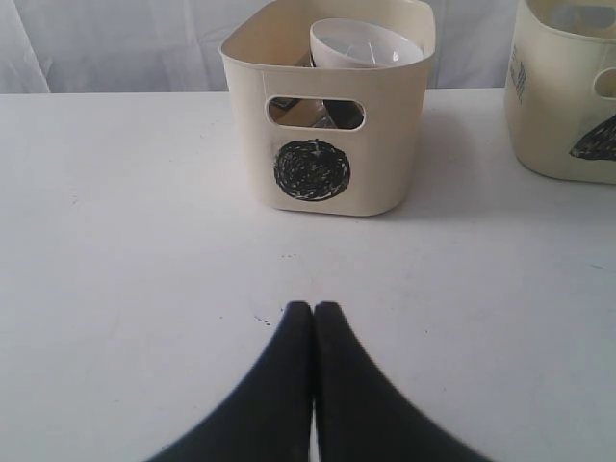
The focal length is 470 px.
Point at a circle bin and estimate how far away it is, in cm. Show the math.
Location: (306, 168)
Edge pixels: (233, 107), (421, 107)
Apparent span = 421 − 233 = 188 px
Actual span ≈ 15.3 cm
Depth = focal length × actual span ÷ apparent span = 470 × 15.3 ÷ 188 = 38.2 cm
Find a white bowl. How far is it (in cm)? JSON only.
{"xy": [343, 43], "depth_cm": 47.9}
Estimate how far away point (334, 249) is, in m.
0.40
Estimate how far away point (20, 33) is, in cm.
72.6
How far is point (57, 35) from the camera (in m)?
0.72
